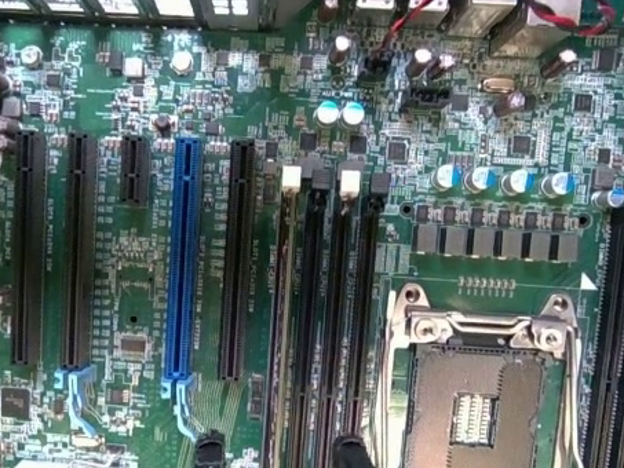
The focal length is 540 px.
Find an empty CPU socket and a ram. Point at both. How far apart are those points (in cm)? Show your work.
Empty CPU socket: pixel (480, 403), depth ~ 20.9 cm
Ram: pixel (280, 379), depth ~ 21.1 cm
Difference in the image plane ~ 7.8 cm
Depth difference = 21.1 - 20.9 = 0.2 cm
Distance = sqrt(difference in the image plane**2 + depth difference**2) = sqrt(7.8**2 + 0.2**2) = 7.8 cm
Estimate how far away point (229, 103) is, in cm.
20.5
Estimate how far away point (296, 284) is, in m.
0.21
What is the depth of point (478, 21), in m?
0.18
